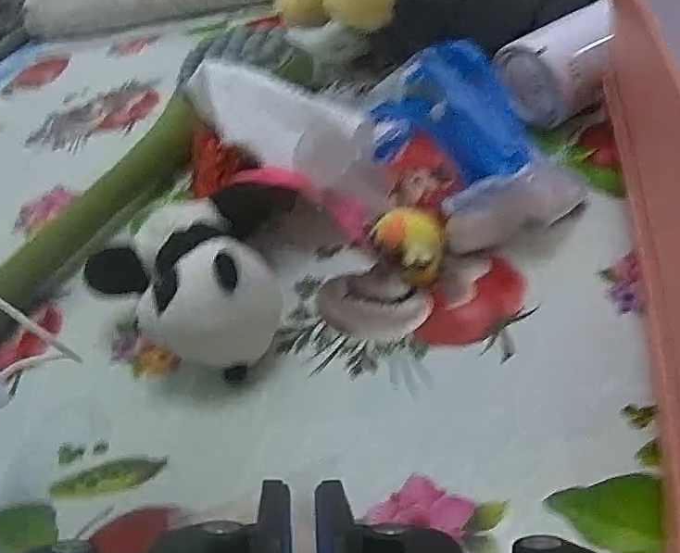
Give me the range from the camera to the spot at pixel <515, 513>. The camera is separated from the spot at pixel <515, 513> by 23.8 centimeters.
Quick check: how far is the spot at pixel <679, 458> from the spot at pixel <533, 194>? The 3D distance between the spot at pixel <679, 458> and the spot at pixel <533, 194> comes to 15.6 centimeters.
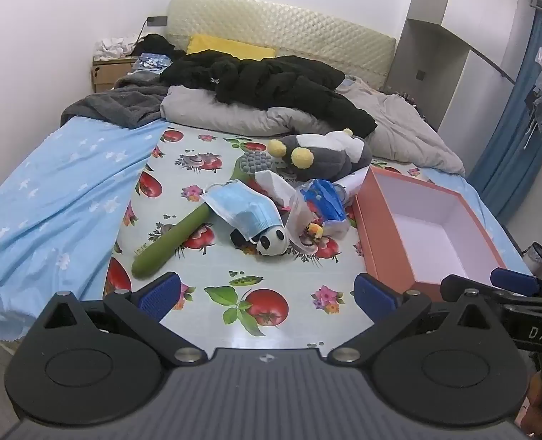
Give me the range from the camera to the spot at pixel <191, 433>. The camera is separated from the spot at pixel <191, 433> by 3.5 centimeters.
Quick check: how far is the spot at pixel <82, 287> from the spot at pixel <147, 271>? The 3D distance between the spot at pixel <82, 287> and the spot at pixel <147, 271> comes to 11.5 centimeters.
